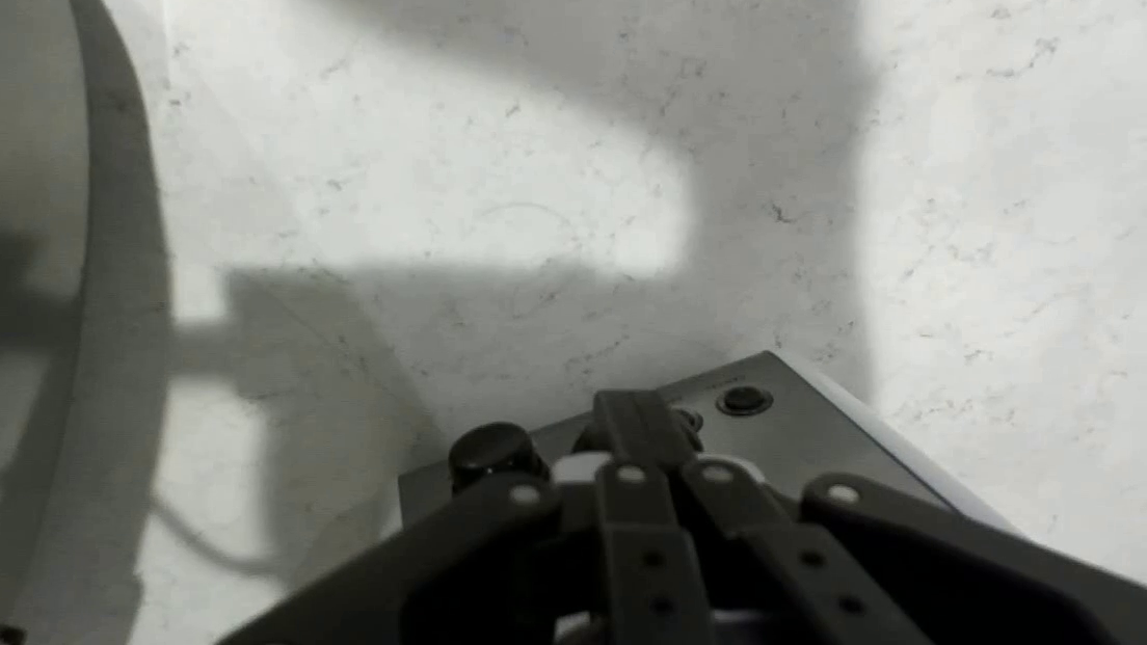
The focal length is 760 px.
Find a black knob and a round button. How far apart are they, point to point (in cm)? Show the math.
Black knob: at (492, 453), depth ≈ 21.3 cm
Round button: at (744, 400), depth ≈ 22.8 cm
Difference across the image ≈ 7.6 cm
Depth difference = 22.8 − 21.3 = 1.5 cm
Straight-line distance = √(difference across the image² + depth difference²) = √(7.6² + 1.5²) = 7.7 cm
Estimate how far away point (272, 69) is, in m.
0.21
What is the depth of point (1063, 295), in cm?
29.4
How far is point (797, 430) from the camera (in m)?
0.21
